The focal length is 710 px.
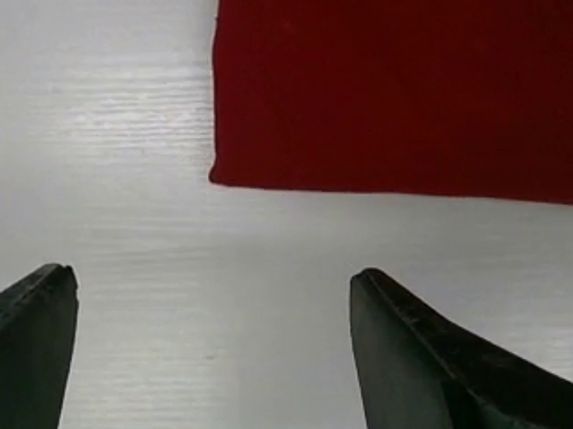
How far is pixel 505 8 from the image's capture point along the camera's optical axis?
0.755 ft

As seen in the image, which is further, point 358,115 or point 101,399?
point 101,399

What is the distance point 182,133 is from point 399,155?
0.253ft

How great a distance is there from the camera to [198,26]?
24.9 centimetres

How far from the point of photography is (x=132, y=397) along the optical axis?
0.262 m

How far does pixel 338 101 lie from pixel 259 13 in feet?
0.132

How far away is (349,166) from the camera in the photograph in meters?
0.241

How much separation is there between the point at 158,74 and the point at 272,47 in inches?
1.70

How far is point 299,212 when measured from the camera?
252 mm

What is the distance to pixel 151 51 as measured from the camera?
250 mm

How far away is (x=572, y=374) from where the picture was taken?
0.252 m

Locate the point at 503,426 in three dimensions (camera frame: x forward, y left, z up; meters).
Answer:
(0.068, -0.021, -0.020)

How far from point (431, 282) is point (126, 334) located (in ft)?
0.370

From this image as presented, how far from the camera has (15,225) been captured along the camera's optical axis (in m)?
0.258

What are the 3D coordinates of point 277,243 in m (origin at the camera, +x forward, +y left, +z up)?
(0.253, 0.004, -0.010)

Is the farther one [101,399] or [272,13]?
[101,399]

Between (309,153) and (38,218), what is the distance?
0.104 metres

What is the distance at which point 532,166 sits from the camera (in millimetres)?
237

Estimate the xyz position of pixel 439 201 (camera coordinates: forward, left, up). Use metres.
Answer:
(0.249, -0.053, 0.004)

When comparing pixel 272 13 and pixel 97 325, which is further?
pixel 97 325
